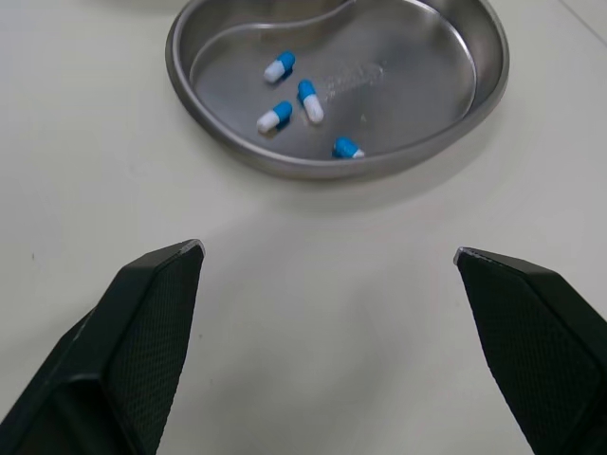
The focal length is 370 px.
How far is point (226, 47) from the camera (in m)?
0.185
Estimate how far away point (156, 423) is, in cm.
6.8
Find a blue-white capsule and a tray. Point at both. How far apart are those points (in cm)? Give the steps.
Blue-white capsule: pixel (283, 63), depth ~ 18.5 cm
Tray: pixel (408, 73), depth ~ 20.1 cm
Difference in the image plane ~ 6.7 cm
Depth difference = 20.1 - 18.5 = 1.6 cm
Straight-line distance = sqrt(difference in the image plane**2 + depth difference**2) = sqrt(6.7**2 + 1.6**2) = 6.9 cm
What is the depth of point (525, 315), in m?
0.072
